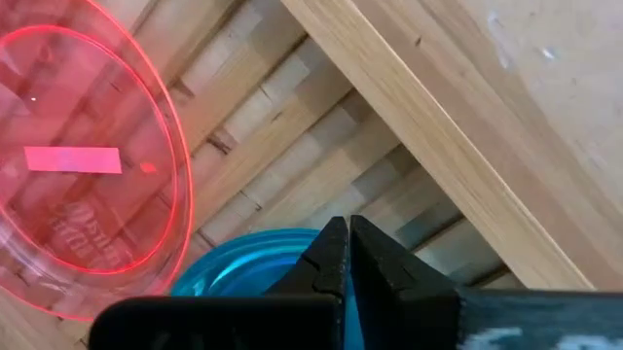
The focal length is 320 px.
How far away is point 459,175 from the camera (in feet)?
0.343

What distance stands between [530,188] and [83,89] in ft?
0.637

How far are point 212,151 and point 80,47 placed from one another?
0.076 meters

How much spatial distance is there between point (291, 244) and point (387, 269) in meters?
0.074

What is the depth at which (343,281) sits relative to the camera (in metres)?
0.063

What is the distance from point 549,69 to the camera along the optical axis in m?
0.105

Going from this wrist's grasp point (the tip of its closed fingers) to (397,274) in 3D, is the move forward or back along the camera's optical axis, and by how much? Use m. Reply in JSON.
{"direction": "back", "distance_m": 0.044}

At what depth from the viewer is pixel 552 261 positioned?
4.14 inches

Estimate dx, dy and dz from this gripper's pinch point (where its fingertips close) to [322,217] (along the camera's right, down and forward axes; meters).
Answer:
(-0.008, -0.001, 0.025)

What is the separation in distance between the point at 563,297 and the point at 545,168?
0.096 meters

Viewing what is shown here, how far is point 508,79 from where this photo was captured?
10.8cm

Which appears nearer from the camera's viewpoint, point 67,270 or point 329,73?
point 329,73

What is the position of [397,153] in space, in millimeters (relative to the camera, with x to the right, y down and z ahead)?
(31, -9, 121)

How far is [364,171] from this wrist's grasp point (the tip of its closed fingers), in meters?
0.028

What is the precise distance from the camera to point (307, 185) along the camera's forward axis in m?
0.132

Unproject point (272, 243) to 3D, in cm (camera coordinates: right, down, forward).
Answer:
(-2.0, 2.9, 13.6)

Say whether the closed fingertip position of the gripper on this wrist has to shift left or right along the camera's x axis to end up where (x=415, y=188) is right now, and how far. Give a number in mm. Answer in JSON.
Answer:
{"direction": "right", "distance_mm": 27}

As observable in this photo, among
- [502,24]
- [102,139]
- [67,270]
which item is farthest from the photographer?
[67,270]

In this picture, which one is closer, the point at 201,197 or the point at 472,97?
the point at 472,97

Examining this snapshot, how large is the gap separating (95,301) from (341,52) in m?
0.188

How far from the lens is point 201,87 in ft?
0.436

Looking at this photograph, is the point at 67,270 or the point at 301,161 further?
the point at 67,270

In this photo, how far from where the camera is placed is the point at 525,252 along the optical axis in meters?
0.106

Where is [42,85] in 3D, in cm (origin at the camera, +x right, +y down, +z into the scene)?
(-13.1, -4.4, 14.9)

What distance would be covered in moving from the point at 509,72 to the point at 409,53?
0.034 m

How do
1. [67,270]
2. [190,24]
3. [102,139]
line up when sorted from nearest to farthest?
[190,24] → [102,139] → [67,270]

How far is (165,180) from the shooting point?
14.7cm
